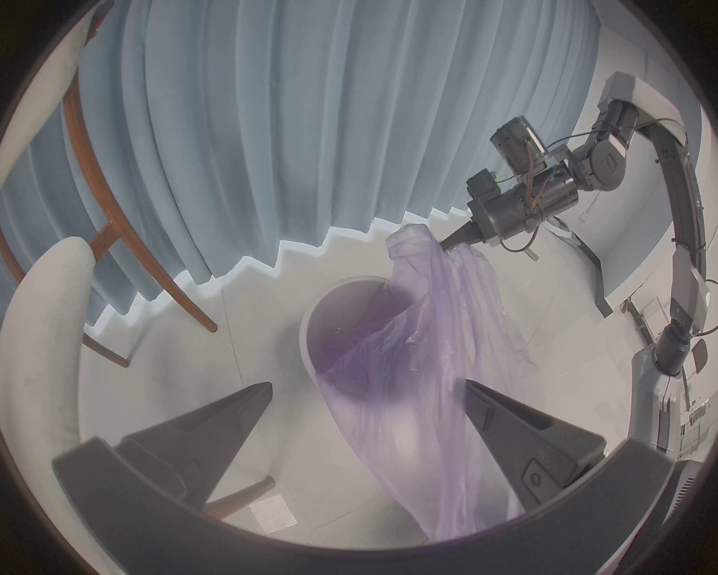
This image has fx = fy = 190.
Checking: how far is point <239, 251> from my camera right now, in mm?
Approx. 595 mm
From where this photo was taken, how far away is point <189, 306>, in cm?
Approx. 36.3 cm
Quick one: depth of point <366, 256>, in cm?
Approx. 74.8 cm
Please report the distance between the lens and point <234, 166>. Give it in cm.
Approx. 38.5 cm
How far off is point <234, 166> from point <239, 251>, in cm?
Approx. 29.3 cm
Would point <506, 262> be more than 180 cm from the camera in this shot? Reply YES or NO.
NO
